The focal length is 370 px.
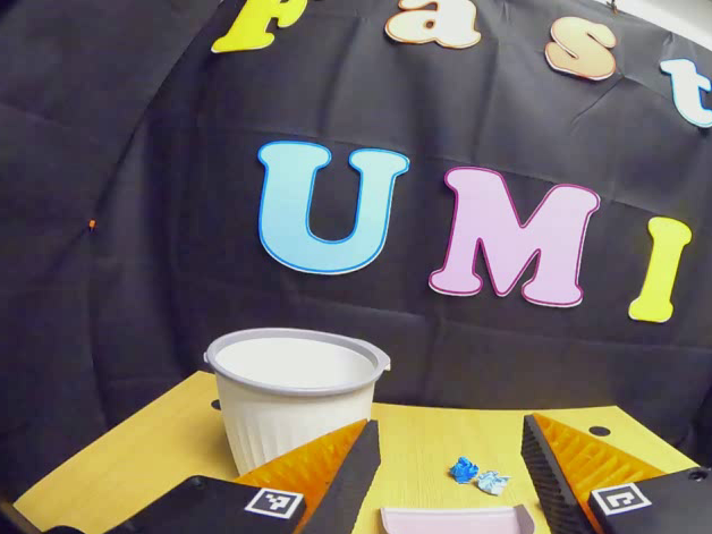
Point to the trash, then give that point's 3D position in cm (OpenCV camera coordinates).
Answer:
(484, 480), at (17.6, 37.6, 44.3)

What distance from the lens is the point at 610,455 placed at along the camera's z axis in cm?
7.9

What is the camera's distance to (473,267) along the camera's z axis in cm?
71.4

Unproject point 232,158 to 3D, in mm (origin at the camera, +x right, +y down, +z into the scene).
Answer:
(-287, -270, 752)

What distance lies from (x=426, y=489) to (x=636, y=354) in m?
0.688

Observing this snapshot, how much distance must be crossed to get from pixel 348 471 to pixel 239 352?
1.220 feet

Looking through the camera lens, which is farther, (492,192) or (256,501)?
(492,192)

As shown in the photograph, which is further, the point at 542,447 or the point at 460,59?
the point at 460,59

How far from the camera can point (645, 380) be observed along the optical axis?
2.332 feet

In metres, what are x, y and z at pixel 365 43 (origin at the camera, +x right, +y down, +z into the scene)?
(-0.013, -0.581, 0.694)

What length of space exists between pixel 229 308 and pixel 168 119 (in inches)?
21.61

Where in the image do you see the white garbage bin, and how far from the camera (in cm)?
(294,399), 33.5 cm

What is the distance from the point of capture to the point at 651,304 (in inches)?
26.98

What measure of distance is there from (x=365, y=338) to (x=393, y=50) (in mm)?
737

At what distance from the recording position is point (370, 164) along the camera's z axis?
715mm

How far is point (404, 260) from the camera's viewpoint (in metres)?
0.735

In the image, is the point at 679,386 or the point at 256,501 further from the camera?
the point at 679,386

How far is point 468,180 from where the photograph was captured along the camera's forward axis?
69.4cm

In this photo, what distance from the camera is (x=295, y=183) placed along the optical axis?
28.88 inches
